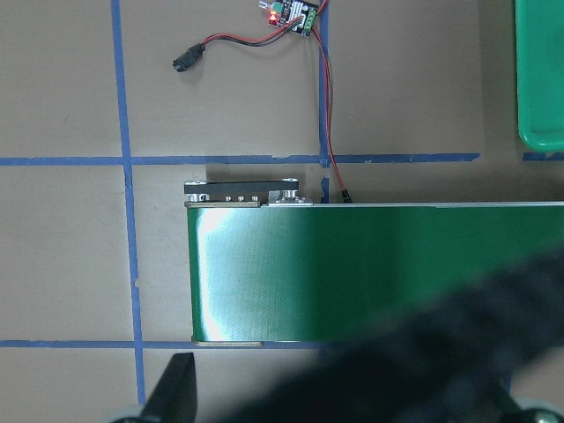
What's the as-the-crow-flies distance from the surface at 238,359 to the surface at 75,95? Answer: I'd say 38.4 cm.
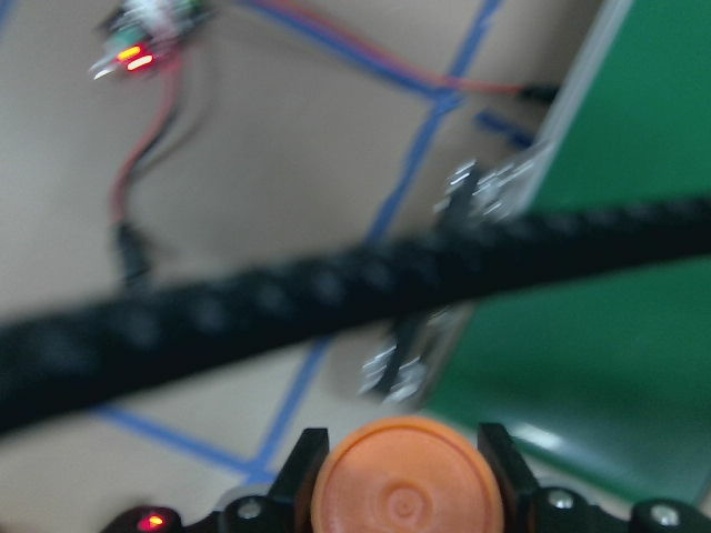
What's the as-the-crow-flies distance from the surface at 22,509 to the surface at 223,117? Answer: I'd say 25.8 cm.
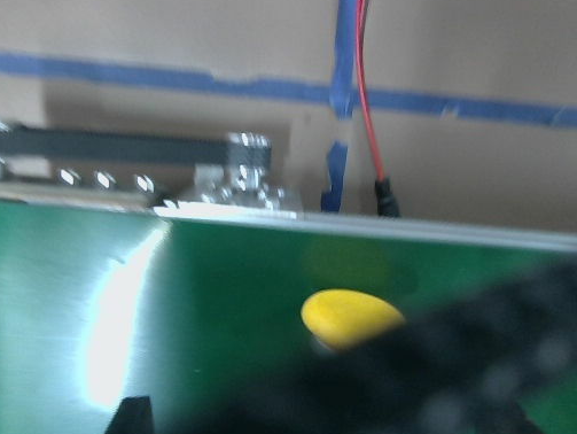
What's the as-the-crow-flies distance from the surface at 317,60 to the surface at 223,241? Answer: I'd say 10.7 cm.
